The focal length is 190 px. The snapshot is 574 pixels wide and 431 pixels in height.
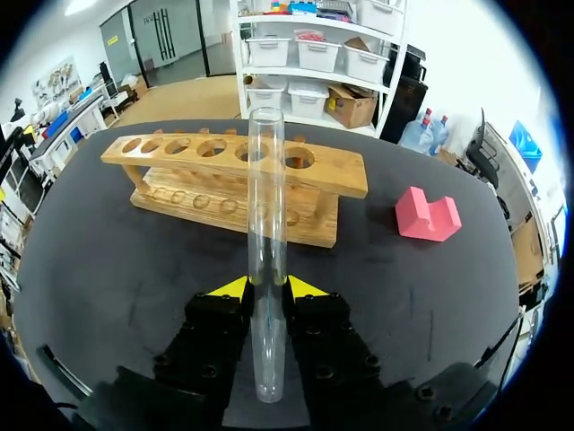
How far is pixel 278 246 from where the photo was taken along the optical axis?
0.098m

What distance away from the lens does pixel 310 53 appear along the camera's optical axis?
0.901 meters

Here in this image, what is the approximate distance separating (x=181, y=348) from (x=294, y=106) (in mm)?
1509

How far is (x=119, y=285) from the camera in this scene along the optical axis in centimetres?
13.9

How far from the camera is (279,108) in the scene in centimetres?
135.7

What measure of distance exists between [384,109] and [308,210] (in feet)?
4.807

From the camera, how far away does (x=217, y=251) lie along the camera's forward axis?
168 mm

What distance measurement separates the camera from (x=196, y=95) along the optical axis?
208.1 cm

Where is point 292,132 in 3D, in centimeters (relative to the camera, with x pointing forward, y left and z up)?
(27.2, -2.7, 11.7)

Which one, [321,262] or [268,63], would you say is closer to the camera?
[321,262]

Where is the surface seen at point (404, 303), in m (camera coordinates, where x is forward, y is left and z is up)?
(0.137, -0.126, -0.092)

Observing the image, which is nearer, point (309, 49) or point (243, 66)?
point (309, 49)

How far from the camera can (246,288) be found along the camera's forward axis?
0.094 meters

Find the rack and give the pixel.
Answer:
[224, 175]

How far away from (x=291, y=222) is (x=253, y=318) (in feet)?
0.312

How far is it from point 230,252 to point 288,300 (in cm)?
9.2

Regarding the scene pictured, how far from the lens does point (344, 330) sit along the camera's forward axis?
2.44 inches

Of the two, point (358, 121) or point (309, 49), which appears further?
point (358, 121)
